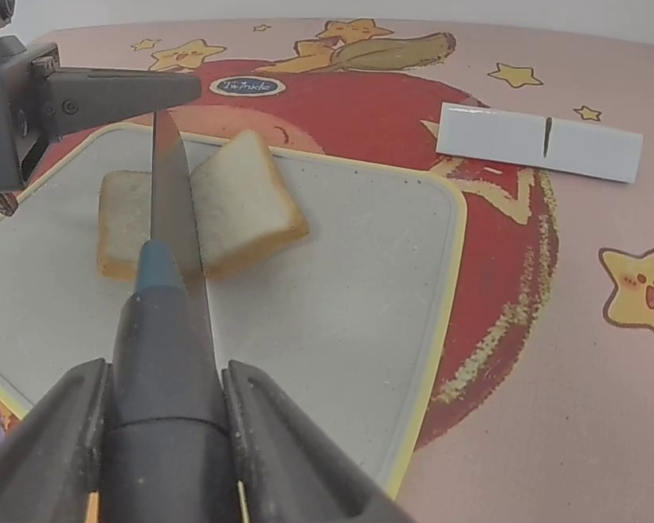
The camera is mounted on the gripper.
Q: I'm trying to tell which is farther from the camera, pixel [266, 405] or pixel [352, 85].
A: Pixel [352, 85].
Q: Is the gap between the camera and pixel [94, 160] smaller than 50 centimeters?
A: Yes.
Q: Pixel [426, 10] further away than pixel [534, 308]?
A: Yes.
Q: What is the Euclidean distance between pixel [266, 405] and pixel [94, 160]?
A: 22.2 centimeters.
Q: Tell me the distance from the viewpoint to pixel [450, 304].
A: 16.9 centimeters.
